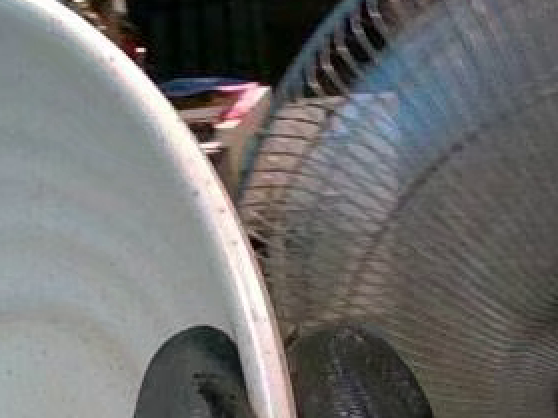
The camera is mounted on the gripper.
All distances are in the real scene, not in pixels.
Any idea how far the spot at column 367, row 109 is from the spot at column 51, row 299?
Estimated: 23.7 cm.

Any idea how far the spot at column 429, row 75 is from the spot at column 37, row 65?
Estimated: 24.6 cm.

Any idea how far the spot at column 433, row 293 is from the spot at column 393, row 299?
Estimated: 1.8 cm.

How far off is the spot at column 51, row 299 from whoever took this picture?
About 13.8 cm.

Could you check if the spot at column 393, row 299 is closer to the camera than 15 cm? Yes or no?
no

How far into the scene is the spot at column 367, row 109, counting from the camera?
I'd say 35.5 cm.

